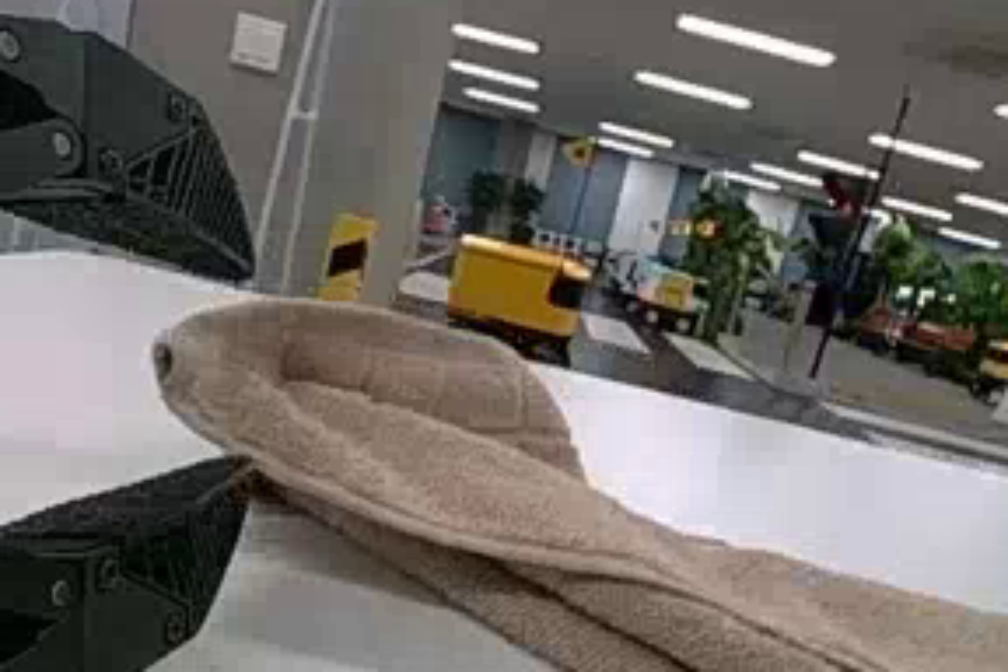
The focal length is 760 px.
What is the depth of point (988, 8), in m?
4.25
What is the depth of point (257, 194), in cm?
199.6
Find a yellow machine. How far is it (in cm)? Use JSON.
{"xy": [519, 285], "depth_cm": 404.4}
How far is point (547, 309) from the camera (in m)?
4.06
